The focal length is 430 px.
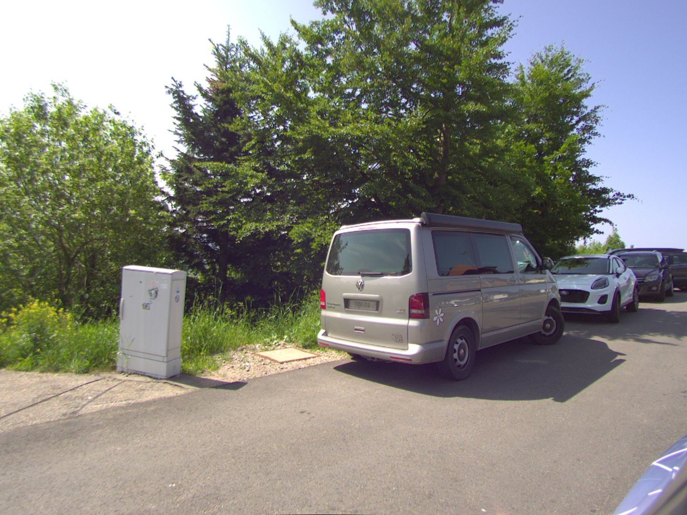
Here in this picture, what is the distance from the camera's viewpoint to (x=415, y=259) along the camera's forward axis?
4947 mm

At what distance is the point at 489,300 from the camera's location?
18.9ft

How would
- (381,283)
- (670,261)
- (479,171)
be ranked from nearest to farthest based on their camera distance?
(381,283), (479,171), (670,261)

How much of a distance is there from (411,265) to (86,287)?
756 centimetres

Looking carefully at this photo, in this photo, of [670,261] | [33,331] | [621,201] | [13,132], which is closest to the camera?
[33,331]

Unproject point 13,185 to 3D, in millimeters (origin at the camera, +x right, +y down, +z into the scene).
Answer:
(-7461, -1568, 9292)

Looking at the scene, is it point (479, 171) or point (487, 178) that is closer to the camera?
point (487, 178)

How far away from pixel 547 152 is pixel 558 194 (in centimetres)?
269

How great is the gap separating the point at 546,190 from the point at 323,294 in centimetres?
1252

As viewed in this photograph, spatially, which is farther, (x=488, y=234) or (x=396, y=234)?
(x=488, y=234)

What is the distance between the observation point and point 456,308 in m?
5.16

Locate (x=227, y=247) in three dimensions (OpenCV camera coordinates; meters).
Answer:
(-3.71, -0.29, 13.41)

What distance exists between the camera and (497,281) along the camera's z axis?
19.7ft

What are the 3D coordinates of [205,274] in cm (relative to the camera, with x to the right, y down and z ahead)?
(-514, 59, 1568)

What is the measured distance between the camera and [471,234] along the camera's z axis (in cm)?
578

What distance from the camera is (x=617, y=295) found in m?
9.79

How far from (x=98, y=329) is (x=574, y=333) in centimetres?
830

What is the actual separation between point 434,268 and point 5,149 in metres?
8.42

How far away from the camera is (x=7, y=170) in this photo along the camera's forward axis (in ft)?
25.3

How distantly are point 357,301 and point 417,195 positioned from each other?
4865 millimetres

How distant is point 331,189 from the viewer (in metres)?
11.5

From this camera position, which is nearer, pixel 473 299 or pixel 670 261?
pixel 473 299

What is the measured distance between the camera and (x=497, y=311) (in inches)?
234
